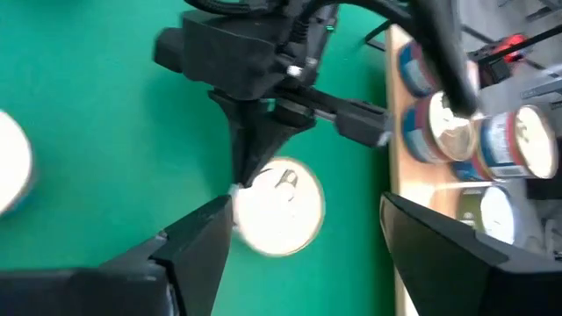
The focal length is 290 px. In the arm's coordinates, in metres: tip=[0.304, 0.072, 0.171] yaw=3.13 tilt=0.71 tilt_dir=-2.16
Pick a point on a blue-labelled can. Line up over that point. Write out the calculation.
Blue-labelled can: at (437, 134)
Going straight down, the gripper lands at: (210, 214)
Offset right in the picture ≈ 0.229 m
Offset up in the picture ≈ 0.089 m
Picture right, in the arm's axes = (cos(yaw), sin(yaw)) = (cos(3.13), sin(3.13)) = (-1.000, 0.012)
Picture up, in the arm's axes = (-sin(yaw), cos(yaw)) = (-0.012, -1.000)
Move = offset right · picture right + offset up · picture up = 0.229 · (-1.000, 0.012) + 0.089 · (-0.012, -1.000) = (-0.230, -0.086) m
Goal = tip + move = (0.304, 0.072) + (-0.230, -0.086) = (0.074, -0.014) m
Distance to move = √((-0.230)² + (-0.086)²) = 0.246 m
Lined up to begin with (within 0.02 m)? 0.246 ≥ 0.02, so no
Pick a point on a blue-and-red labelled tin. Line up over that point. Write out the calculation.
Blue-and-red labelled tin: at (518, 140)
Going straight down, the gripper lands at: (210, 214)
Offset right in the picture ≈ 0.308 m
Offset up in the picture ≈ 0.081 m
Picture right, in the arm's axes = (cos(yaw), sin(yaw)) = (cos(3.13), sin(3.13)) = (-1.000, 0.012)
Picture up, in the arm's axes = (-sin(yaw), cos(yaw)) = (-0.012, -1.000)
Move = offset right · picture right + offset up · picture up = 0.308 · (-1.000, 0.012) + 0.081 · (-0.012, -1.000) = (-0.309, -0.077) m
Goal = tip + move = (0.304, 0.072) + (-0.309, -0.077) = (-0.005, -0.005) m
Distance to move = √((-0.309)² + (-0.077)²) = 0.318 m
Lined up to begin with (within 0.02 m)? 0.318 ≥ 0.02, so no
